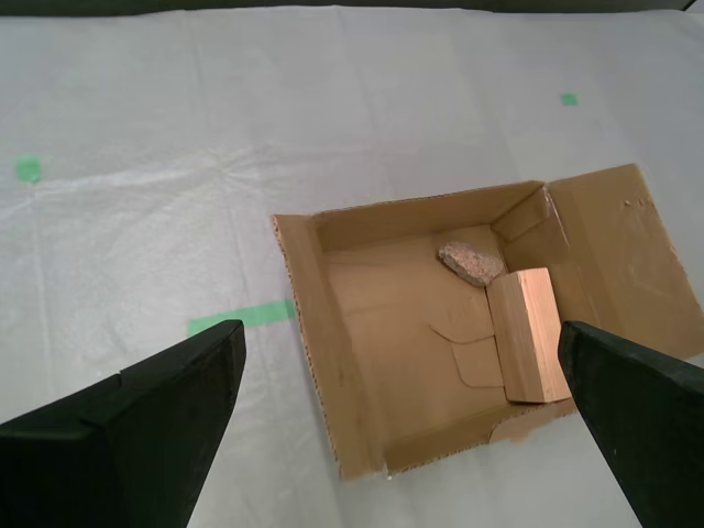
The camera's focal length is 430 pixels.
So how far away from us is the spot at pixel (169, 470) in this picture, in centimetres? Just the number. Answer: 7.4
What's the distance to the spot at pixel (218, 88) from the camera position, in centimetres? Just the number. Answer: 47.6
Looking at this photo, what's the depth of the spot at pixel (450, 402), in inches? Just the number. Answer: 17.0
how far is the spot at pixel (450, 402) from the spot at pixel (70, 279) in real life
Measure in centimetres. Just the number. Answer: 37.0
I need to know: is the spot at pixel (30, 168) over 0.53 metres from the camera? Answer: no
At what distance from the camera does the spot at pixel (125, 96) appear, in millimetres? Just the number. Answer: 448
